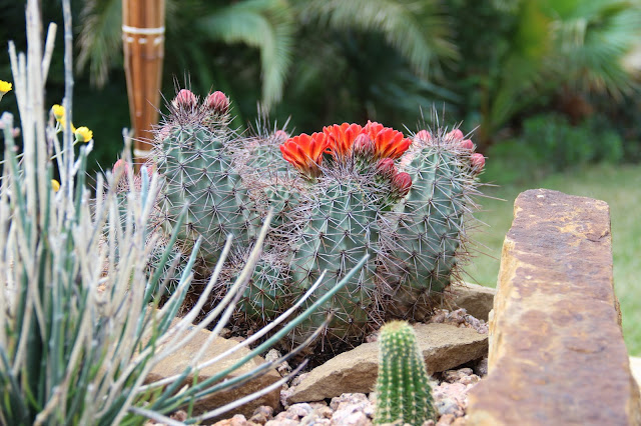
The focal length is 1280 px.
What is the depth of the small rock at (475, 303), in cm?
120.9
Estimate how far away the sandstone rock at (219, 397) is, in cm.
101.1
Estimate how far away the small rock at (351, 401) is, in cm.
103.3
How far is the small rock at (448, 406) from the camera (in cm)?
98.9
